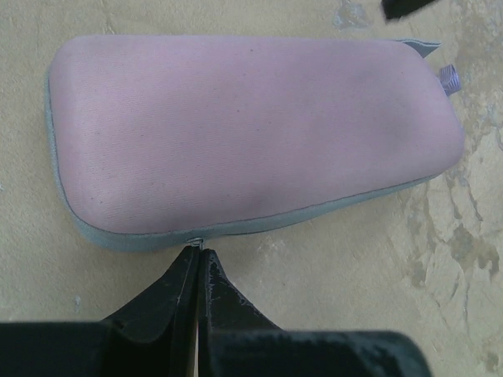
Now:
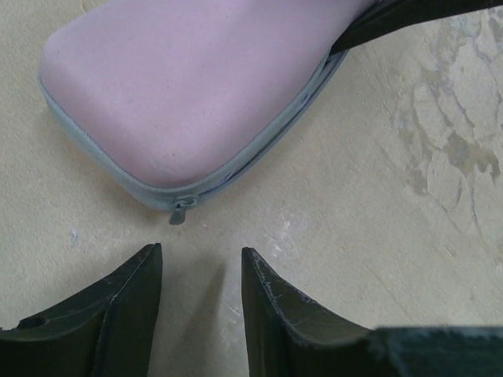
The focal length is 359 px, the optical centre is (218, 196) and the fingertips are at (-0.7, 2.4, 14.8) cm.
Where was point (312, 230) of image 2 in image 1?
[306, 316]
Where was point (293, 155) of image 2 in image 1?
[301, 237]
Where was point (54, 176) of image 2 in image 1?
[65, 241]
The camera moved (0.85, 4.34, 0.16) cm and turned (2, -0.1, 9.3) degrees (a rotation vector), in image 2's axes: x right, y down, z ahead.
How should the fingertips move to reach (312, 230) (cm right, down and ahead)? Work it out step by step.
In image 1: (306, 316)
Lens distortion: small
Corrected for the turn = (306, 316) rotated by (-2, 0.1, -9.3) degrees = (327, 314)
Parallax in y = 314 - 230 = 84 px
Pixels from centre = 314 - 196 = 118 px
Depth = (focal length · move down - pixels from centre · move ahead) / parallax = (359 · 4.34 - 118 · 0.16) / 84 = (1558.06 - 18.88) / 84 = 1539.18 / 84 = 18.3 cm
Right of the camera = (x - centre x) · depth / focal length = (312 - 218) · 18.3 / 359 = 4.8 cm
Down from the camera = (y - centre y) · depth / focal length = (230 - 196) · 18.3 / 359 = 1.7 cm
Offset = (right, down, depth) - fingertips = (4.8, 1.7, 18.3) - (-0.7, 2.4, 14.8) = (5.5, -0.7, 3.5) cm
Between the fingers? no
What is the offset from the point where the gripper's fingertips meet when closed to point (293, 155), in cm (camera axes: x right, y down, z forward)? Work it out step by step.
In image 1: (301, 237)
Lens distortion: small
Corrected for the turn = (301, 237) rotated by (-2, 0.1, -9.3) degrees = (309, 236)
Parallax in y = 236 - 155 = 81 px
Pixels from centre = 236 - 196 = 40 px
Depth = (focal length · move down - pixels from centre · move ahead) / parallax = (359 · 4.34 - 40 · 0.16) / 81 = (1558.06 - 6.4) / 81 = 1551.66 / 81 = 19.2 cm
Right of the camera = (x - centre x) · depth / focal length = (293 - 218) · 19.2 / 359 = 4.0 cm
Down from the camera = (y - centre y) · depth / focal length = (155 - 196) · 19.2 / 359 = -2.2 cm
Offset = (right, down, depth) - fingertips = (4.0, -2.2, 19.2) - (-0.7, 2.4, 14.8) = (4.7, -4.6, 4.4) cm
Between the fingers? no
